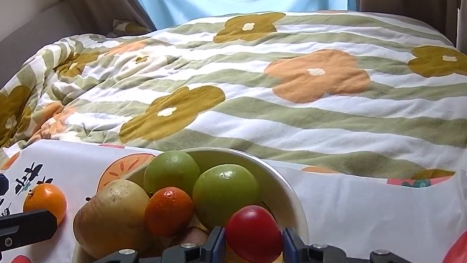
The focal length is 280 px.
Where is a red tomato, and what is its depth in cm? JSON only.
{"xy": [252, 232], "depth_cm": 13.5}
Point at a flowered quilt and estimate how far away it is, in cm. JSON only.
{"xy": [368, 95], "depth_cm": 62.4}
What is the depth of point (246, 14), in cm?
112.9
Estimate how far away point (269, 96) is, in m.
0.68
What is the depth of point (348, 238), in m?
0.21
